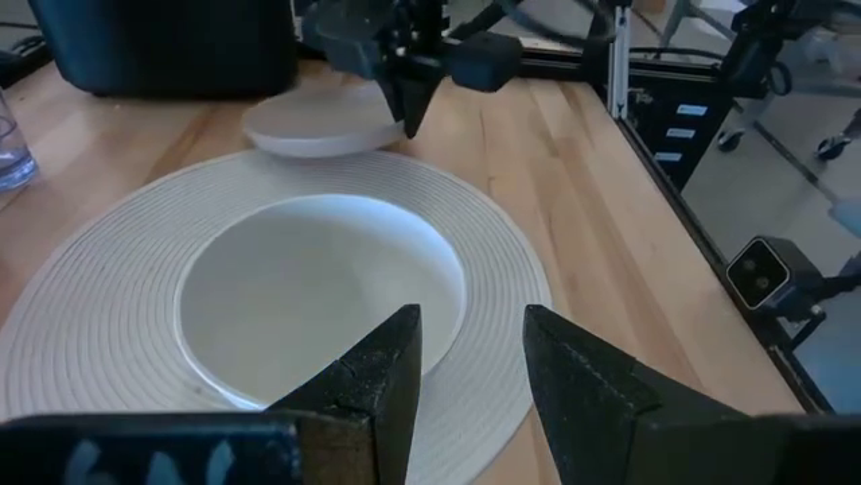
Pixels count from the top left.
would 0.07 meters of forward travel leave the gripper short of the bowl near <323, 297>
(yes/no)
yes
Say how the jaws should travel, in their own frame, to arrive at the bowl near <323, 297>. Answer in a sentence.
Measured from the fingertips in the end effector's frame, the bowl near <323, 297> lies 0.085 meters left, 0.076 meters down and 0.166 meters forward.
